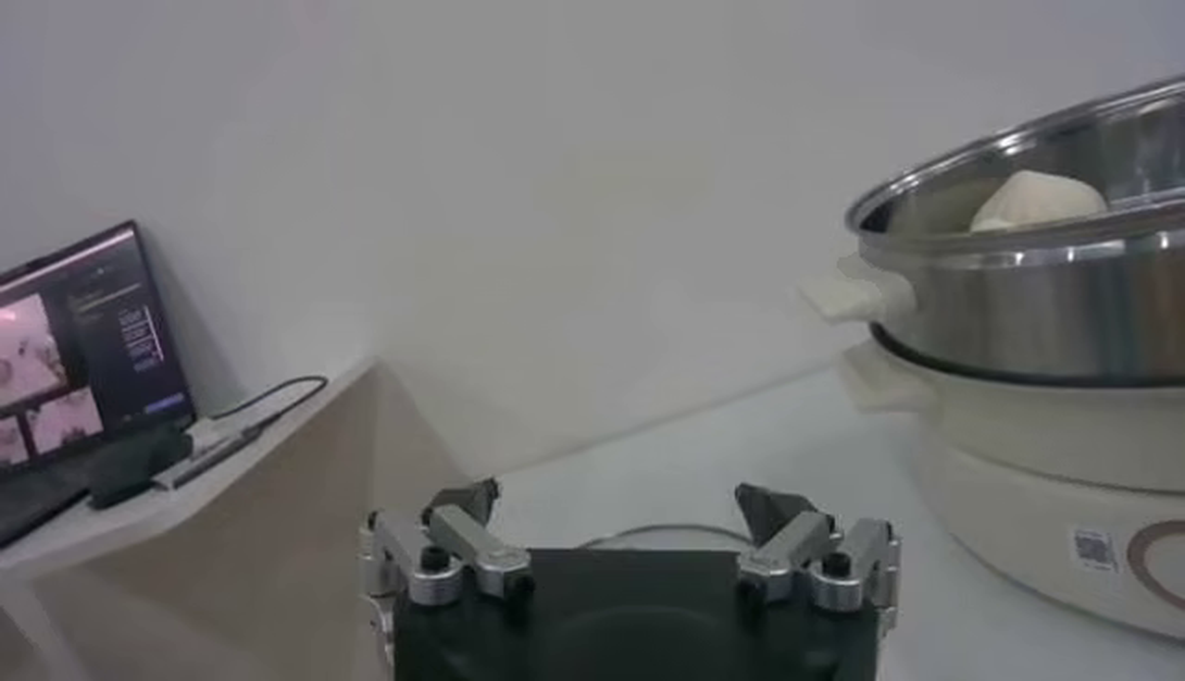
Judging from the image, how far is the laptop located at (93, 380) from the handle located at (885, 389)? 84.1 cm
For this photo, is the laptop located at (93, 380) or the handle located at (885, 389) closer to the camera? the handle
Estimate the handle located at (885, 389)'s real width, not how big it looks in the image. 3.5 cm
